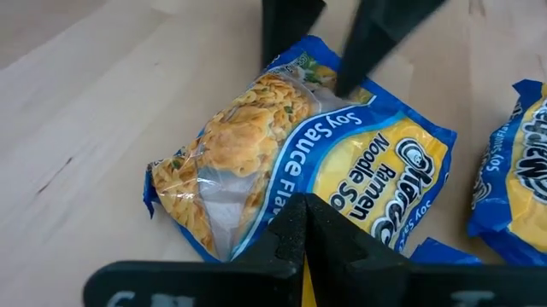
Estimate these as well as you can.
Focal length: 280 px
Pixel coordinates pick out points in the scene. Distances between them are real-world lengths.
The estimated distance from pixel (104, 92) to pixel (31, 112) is 3.2 centimetres.
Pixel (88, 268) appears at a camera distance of 10.2 centimetres.
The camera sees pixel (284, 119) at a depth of 12.6 centimetres.
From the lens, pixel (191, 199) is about 11.3 centimetres away.
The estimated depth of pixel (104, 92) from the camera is 13.6 centimetres.
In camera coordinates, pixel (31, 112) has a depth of 12.7 centimetres.
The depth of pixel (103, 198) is 11.5 centimetres.
